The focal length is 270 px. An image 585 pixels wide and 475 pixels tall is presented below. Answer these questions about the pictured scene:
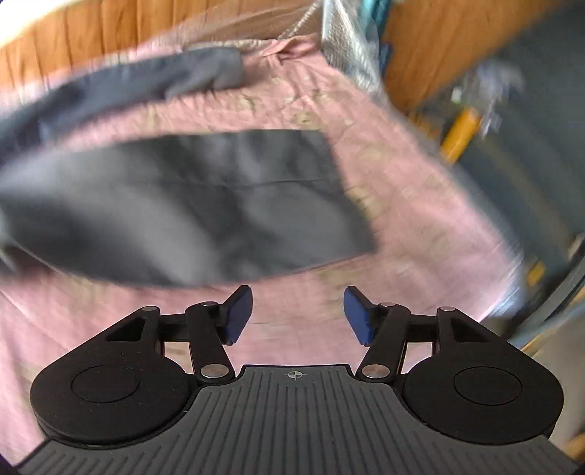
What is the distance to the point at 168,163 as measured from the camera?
1.104 feet

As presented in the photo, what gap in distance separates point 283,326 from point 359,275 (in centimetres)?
10.2

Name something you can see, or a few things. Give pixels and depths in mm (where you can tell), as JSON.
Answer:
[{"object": "pink sheet", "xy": [421, 219], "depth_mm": 362}, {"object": "grey garment", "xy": [182, 204]}]

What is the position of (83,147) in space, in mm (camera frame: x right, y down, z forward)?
(-369, -168, 340)

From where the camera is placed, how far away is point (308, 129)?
42.7 centimetres

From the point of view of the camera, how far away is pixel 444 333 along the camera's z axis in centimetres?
7.4

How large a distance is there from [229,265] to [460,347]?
0.241m

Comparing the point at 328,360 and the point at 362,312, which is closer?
the point at 362,312

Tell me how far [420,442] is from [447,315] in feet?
0.193

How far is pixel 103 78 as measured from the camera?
17.41 inches

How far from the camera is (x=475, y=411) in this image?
0.041 metres

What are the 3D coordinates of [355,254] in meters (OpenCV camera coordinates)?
(0.067, 0.011, 0.309)

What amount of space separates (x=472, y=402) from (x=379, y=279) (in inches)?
10.12

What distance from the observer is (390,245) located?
1.069 ft

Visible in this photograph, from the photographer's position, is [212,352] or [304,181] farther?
[304,181]

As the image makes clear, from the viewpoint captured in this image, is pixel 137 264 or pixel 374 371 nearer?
pixel 374 371

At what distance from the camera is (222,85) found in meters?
0.477

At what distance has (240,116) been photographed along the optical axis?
422 mm
